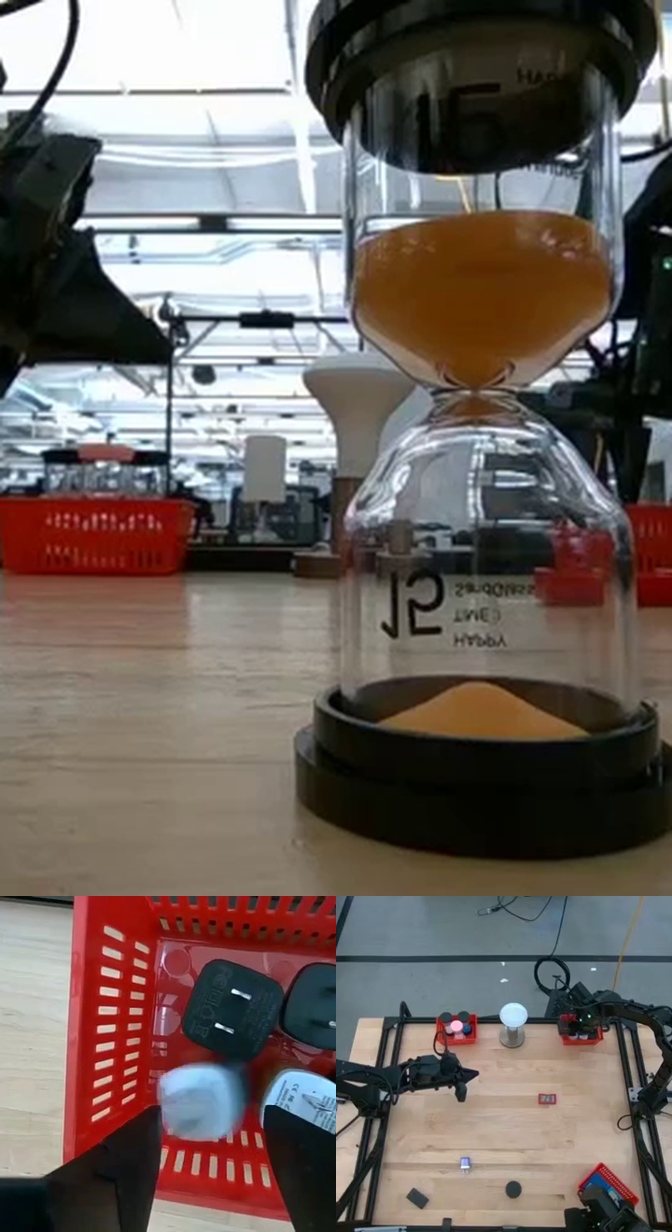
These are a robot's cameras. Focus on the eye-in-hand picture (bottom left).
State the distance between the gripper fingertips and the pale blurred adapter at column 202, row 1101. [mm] That's about 7 mm.
